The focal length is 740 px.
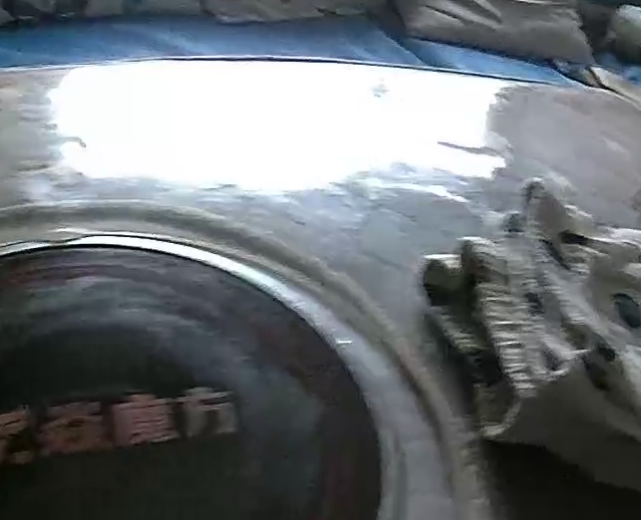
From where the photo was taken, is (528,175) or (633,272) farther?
(528,175)

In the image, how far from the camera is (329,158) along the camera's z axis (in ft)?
1.55

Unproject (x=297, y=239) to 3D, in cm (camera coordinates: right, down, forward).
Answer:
(-1.2, -1.1, 39.0)

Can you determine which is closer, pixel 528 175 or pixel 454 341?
pixel 454 341

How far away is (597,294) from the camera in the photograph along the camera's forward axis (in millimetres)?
333

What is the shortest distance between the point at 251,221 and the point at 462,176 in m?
0.17

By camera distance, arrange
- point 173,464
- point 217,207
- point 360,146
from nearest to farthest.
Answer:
point 173,464 < point 217,207 < point 360,146

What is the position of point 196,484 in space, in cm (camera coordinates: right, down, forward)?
(-4.3, 8.0, 25.4)

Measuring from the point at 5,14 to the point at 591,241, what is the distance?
4.641ft

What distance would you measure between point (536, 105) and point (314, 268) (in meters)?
0.37

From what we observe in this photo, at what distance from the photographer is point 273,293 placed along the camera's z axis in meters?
0.35

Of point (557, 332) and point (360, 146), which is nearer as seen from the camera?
point (557, 332)

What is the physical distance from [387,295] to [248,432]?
0.397 ft

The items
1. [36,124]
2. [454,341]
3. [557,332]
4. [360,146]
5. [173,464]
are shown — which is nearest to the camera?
[173,464]

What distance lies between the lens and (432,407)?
1.028 feet

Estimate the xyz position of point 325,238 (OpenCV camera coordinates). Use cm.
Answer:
(0.3, -1.1, 39.8)

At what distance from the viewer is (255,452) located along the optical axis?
27.3 cm

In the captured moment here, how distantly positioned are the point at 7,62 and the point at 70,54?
123 mm

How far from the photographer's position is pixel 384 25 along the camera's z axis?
6.038ft

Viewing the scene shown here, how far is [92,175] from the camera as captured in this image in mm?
403

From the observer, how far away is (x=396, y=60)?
162.7cm

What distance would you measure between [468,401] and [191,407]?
12.2 centimetres

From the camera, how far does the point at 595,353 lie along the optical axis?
0.858 feet
